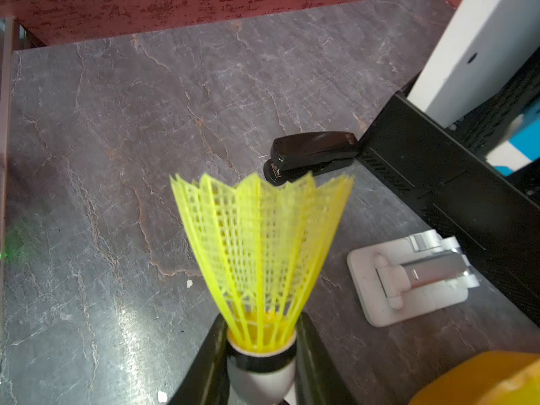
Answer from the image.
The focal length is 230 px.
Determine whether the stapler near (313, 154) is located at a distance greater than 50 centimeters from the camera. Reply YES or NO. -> NO
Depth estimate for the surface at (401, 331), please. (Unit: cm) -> Roughly 21.9 centimeters from the viewpoint.
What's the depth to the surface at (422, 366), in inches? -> Its depth is about 8.3 inches.
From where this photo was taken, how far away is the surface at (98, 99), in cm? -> It's 26.8 centimeters away.
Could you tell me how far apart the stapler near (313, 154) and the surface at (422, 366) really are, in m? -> Best guess: 0.204 meters.
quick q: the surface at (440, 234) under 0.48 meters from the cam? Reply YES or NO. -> YES
